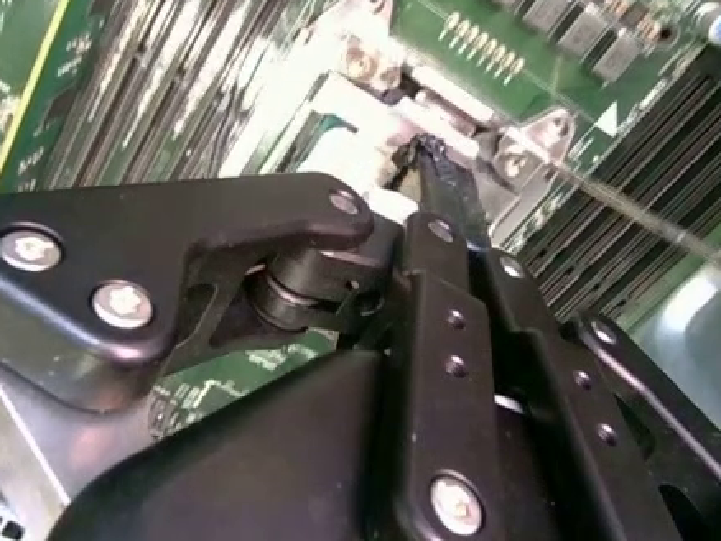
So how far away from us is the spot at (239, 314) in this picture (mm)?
about 113 mm
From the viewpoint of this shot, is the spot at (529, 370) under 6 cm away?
no
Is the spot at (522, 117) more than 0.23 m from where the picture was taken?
no
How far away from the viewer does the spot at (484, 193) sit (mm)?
about 168 mm
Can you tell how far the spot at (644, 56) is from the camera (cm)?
about 15.2 cm
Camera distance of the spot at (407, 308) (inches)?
about 3.8 in
